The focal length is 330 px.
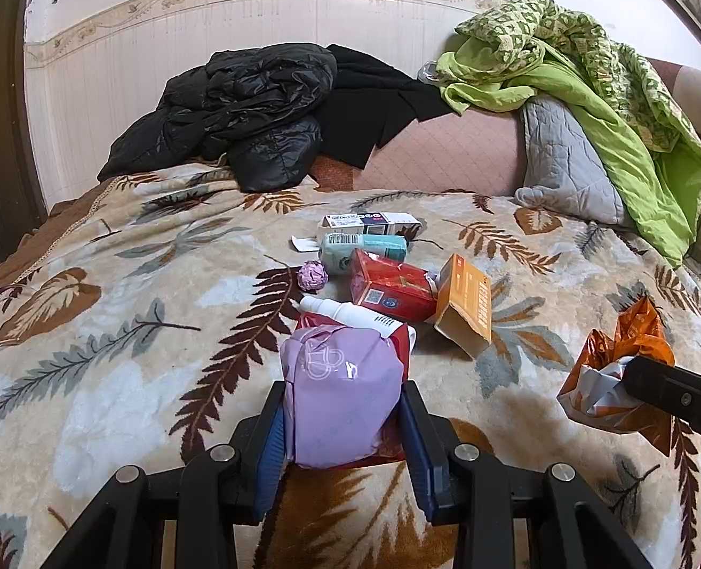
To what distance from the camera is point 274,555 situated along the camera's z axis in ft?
0.36

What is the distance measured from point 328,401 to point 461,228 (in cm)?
41.4

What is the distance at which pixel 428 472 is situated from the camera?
7.1 cm

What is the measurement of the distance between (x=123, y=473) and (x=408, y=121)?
694 mm

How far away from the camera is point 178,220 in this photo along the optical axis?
1.368 feet

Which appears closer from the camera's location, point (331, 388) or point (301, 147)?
point (331, 388)

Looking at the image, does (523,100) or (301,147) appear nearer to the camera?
(301,147)

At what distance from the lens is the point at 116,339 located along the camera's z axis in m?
0.22

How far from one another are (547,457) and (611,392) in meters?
0.08

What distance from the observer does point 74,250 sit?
337 mm

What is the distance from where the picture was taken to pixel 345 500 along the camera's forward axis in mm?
142

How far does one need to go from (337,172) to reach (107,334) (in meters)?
0.51

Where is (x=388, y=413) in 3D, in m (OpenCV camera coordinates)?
(0.013, 0.042, 0.102)

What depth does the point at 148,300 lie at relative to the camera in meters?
0.25

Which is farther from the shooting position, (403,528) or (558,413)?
(558,413)

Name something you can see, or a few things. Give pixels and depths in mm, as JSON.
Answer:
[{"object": "bed", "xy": [80, 376], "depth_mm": 188}, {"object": "lilac packet", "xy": [338, 390], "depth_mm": 98}]

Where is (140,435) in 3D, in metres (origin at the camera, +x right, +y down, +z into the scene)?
(-0.130, 0.091, 0.156)

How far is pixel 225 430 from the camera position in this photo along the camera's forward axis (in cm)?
17.3
